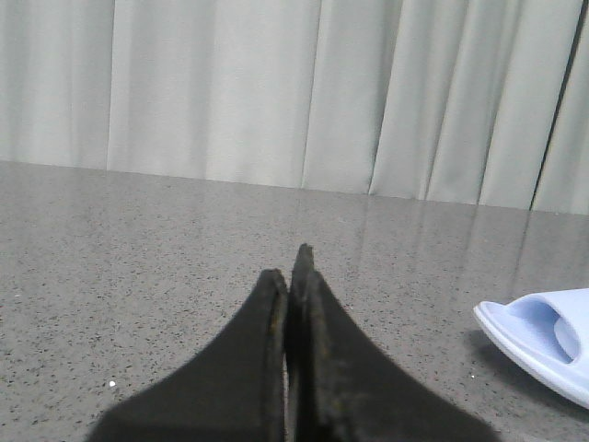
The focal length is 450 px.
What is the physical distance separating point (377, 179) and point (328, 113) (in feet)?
0.454

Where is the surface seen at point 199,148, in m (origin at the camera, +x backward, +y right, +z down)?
(-0.732, -0.156, -0.084)

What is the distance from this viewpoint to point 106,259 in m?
0.417

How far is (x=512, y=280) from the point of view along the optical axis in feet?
1.563

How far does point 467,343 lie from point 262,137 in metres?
0.475

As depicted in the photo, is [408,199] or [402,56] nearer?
[402,56]

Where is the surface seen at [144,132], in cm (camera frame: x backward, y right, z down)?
(-71.7, -23.8, -10.8)

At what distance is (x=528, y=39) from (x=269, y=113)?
1.373 ft

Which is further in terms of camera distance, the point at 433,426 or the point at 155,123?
the point at 155,123

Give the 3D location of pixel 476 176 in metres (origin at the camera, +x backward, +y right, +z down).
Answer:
(-0.780, 0.311, -0.042)

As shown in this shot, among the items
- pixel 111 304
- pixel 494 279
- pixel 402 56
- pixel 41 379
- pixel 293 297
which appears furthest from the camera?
pixel 402 56

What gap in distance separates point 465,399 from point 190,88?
22.84 inches

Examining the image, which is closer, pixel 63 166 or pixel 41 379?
pixel 41 379

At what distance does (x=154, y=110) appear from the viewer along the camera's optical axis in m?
0.708

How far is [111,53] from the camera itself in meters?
0.677

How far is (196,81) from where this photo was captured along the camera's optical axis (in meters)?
0.698

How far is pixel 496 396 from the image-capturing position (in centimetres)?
28.5

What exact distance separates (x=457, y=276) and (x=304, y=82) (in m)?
0.382

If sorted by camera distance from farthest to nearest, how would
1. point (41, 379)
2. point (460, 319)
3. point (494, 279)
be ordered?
point (494, 279) → point (460, 319) → point (41, 379)

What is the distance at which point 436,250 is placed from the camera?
1.758 feet

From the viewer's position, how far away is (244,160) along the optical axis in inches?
29.13

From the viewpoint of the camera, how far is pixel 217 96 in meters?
0.707

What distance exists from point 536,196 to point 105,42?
74.4cm
